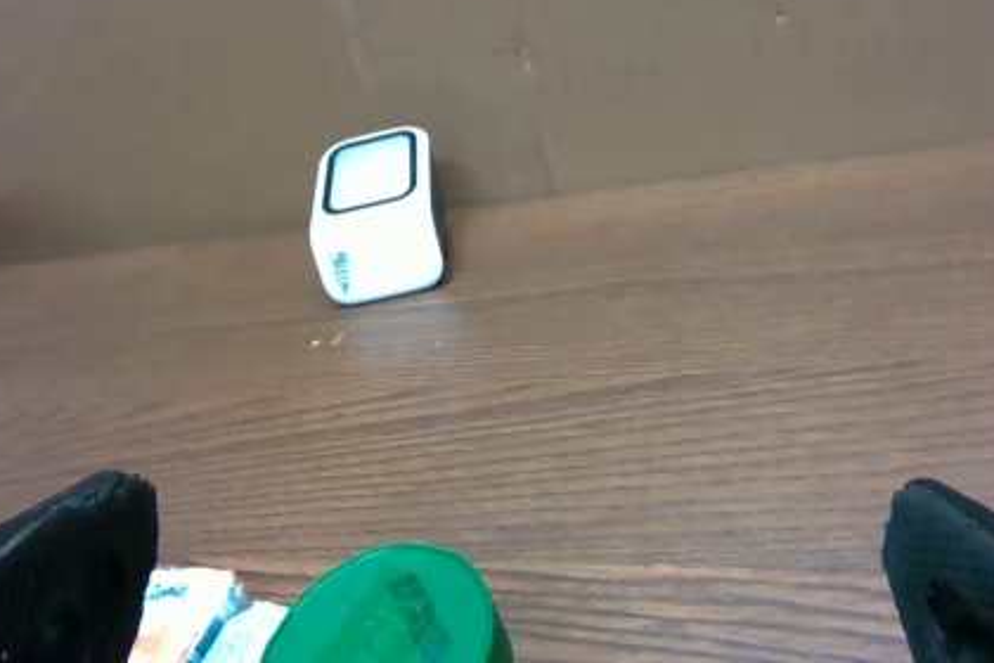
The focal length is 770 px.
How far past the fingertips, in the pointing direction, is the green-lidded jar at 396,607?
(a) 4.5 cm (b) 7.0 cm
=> b
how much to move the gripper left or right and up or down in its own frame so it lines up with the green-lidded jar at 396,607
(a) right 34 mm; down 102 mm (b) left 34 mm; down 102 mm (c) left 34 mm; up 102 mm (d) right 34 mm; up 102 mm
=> b
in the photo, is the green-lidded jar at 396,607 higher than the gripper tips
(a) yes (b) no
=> b
